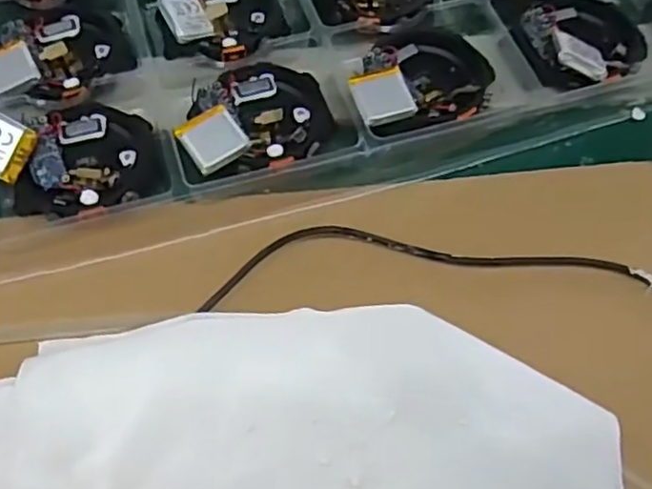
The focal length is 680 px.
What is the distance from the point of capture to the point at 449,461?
0.704 feet

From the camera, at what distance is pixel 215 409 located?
21.5cm

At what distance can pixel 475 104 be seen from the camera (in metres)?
0.275

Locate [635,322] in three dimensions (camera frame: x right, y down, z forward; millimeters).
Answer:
(108, 27, 250)

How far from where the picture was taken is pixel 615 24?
0.296 metres

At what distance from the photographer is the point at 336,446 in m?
0.216

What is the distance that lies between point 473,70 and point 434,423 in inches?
5.81

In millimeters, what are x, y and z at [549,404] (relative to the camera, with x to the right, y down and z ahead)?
(69, 50, 222)

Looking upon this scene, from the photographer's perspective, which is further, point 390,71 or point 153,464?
point 390,71

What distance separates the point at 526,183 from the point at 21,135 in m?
0.192

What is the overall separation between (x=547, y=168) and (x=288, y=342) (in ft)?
0.424

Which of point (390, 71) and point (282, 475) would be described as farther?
point (390, 71)

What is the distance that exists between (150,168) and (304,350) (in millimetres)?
93

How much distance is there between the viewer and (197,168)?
0.246 meters

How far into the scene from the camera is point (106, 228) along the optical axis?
243 millimetres

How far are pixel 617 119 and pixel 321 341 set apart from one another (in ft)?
0.522

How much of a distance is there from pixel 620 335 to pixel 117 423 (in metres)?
0.174

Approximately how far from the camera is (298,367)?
222 millimetres

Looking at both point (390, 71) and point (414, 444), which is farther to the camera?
point (390, 71)

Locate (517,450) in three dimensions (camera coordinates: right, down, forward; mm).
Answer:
(57, 62, 216)

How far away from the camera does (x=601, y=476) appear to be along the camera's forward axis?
0.699ft
